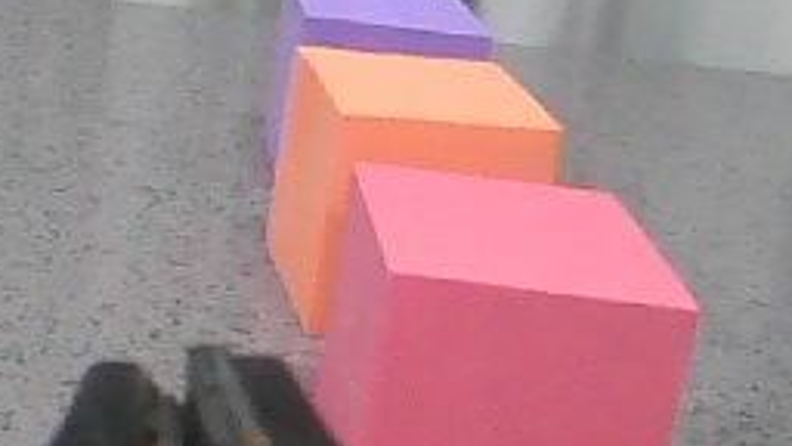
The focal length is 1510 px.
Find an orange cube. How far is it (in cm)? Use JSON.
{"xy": [366, 106], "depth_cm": 37.8}
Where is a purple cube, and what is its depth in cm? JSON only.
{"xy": [332, 10], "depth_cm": 48.5}
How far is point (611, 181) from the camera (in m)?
0.54
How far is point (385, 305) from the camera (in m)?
0.29
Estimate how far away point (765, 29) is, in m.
0.74
